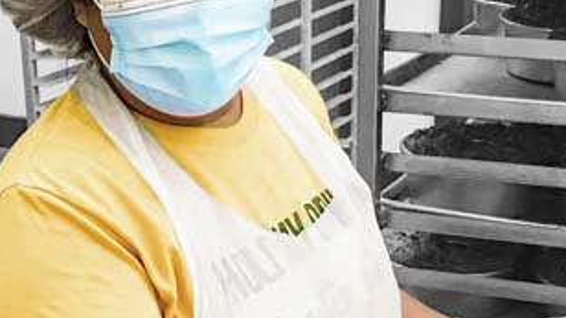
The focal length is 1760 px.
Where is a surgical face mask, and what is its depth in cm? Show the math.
Position in the image: (190, 41)
Opposite edges: (107, 65), (271, 15)
Span in the image = √((271 - 107)² + (65 - 15)²) = 171 px
Real span ≈ 14.5 cm
Depth = focal length · real span / span in the image = 1760 · 14.5 / 171 = 149.2 cm
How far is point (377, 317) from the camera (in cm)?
162.8
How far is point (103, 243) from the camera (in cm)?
138.7
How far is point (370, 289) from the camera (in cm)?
161.9
